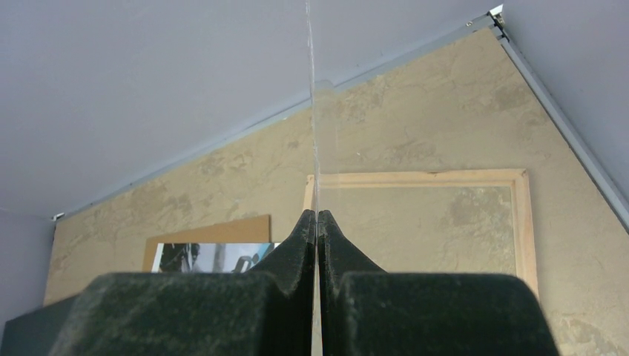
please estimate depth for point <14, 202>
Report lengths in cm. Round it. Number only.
77
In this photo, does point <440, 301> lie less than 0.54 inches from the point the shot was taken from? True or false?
False.
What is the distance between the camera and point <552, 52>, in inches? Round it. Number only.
18
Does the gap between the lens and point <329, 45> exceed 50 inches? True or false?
False.
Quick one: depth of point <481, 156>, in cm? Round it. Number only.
49
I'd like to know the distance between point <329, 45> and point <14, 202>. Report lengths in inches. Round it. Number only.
33
